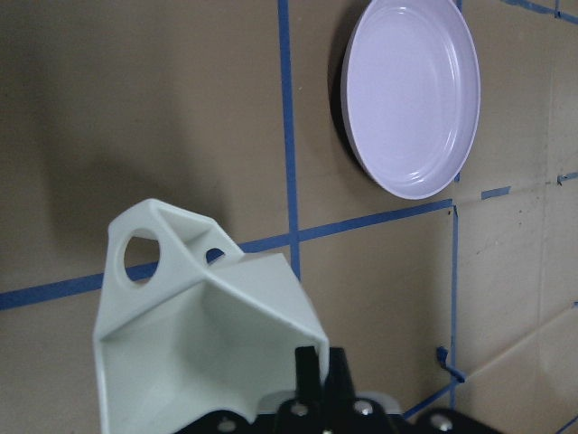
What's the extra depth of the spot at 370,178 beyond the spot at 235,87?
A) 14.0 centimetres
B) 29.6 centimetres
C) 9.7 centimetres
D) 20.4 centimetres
C) 9.7 centimetres
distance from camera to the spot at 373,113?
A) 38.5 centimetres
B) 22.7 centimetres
A) 38.5 centimetres
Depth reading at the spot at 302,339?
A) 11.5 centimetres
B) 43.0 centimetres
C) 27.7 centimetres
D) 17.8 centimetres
D) 17.8 centimetres
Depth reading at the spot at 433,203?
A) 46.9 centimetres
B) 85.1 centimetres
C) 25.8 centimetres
A) 46.9 centimetres
